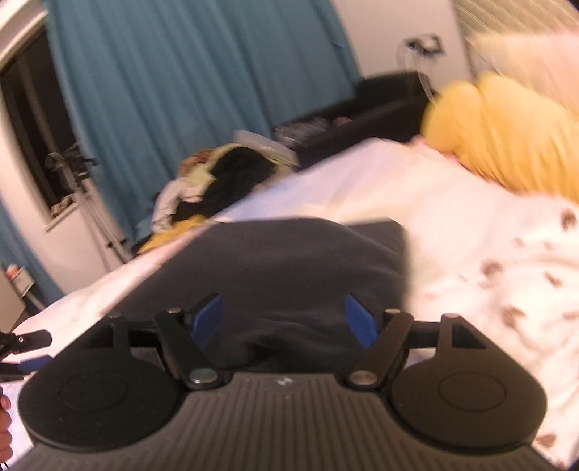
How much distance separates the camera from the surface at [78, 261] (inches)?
59.8 in
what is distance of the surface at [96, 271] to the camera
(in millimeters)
1581 mm
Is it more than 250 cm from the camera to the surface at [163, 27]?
no
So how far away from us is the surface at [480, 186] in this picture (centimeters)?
33.7 cm
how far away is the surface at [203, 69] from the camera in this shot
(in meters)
1.271 m
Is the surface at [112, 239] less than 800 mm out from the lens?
no
